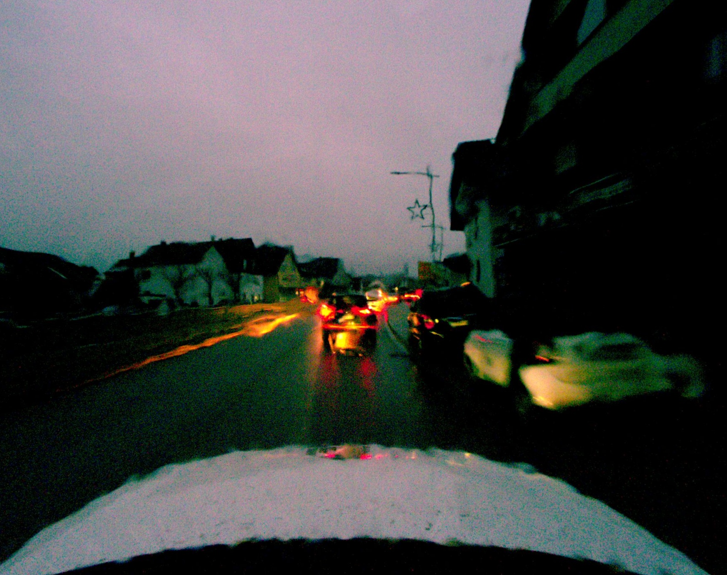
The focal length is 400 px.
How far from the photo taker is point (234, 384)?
684cm

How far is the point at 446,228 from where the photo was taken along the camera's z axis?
35.3m

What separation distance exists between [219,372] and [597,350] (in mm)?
6672

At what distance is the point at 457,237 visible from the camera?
1388 inches

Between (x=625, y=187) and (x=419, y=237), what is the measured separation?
92.7ft

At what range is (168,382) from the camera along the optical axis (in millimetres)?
7057

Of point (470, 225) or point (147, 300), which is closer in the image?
point (470, 225)

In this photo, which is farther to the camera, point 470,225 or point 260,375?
point 470,225

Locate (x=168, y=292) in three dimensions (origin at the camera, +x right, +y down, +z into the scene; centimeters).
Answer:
(-2681, 58, 5268)

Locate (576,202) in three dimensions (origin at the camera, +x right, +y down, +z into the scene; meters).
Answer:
(4.66, -1.86, 9.28)

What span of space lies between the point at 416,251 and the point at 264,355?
89.2 ft

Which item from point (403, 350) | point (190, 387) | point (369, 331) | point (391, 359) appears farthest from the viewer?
point (369, 331)

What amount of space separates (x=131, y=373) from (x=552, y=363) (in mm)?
7785

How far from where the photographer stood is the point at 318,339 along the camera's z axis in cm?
1263

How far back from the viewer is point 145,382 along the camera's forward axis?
703 cm

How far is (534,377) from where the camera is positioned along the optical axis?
4.29 metres

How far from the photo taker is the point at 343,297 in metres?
12.9

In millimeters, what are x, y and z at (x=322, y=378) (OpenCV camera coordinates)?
(-789, 1692, 7445)

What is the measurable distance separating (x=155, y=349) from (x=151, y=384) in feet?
14.2

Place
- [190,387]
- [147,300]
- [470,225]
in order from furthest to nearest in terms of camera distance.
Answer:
[147,300] > [470,225] > [190,387]

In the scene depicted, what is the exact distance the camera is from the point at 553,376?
14.0ft

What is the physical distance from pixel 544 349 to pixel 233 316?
1683cm

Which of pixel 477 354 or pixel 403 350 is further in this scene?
pixel 403 350
